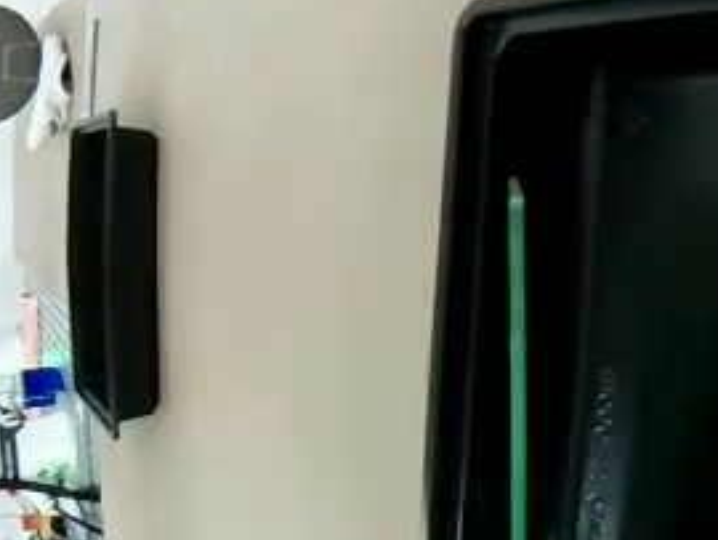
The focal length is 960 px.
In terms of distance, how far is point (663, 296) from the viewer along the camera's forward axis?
0.603ft

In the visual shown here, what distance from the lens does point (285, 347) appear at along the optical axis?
1.218 feet

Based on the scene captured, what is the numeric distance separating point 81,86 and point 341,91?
4.412 feet

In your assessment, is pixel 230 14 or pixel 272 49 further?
pixel 230 14

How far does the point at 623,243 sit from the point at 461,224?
0.034m

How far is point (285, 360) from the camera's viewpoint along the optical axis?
372 millimetres

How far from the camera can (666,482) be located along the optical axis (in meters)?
0.182

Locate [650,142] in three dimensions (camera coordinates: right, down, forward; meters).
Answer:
(0.059, -0.027, 0.188)

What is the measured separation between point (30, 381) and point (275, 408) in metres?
1.597

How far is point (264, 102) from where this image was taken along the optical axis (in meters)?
0.390

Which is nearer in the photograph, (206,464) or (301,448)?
(301,448)

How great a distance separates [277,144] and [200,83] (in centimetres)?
11.5

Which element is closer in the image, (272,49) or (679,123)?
(679,123)

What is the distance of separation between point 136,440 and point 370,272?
0.371 metres

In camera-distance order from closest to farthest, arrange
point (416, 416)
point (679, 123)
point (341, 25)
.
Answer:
point (679, 123), point (416, 416), point (341, 25)

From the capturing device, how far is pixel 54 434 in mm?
1722

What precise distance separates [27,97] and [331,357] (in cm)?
176.8

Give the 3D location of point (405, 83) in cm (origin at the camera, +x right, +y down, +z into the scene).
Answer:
(1.3, -5.6, 28.4)

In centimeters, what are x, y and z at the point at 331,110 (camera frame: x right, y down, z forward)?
(-1.1, -5.6, 33.1)

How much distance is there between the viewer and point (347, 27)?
0.320 meters

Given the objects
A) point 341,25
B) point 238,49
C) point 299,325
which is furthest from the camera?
point 238,49

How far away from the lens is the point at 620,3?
156 mm

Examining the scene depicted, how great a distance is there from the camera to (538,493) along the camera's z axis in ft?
0.683
